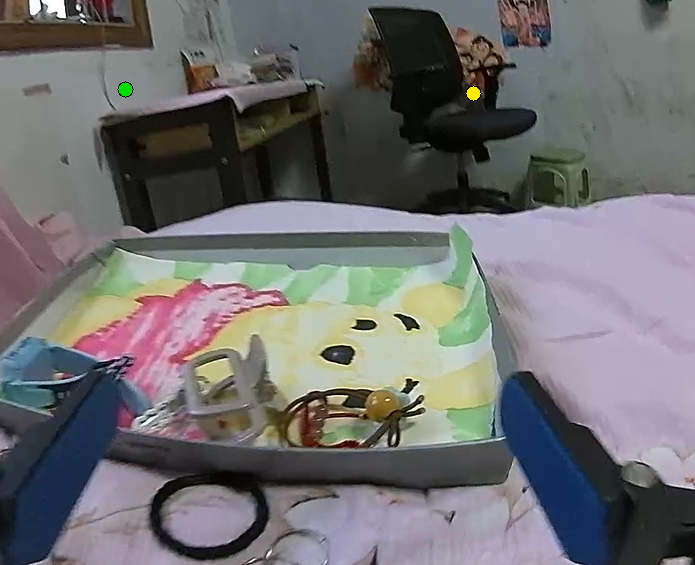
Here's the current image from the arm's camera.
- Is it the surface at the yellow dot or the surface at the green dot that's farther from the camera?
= surface at the yellow dot
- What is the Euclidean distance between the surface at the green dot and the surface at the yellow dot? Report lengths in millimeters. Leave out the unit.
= 1525
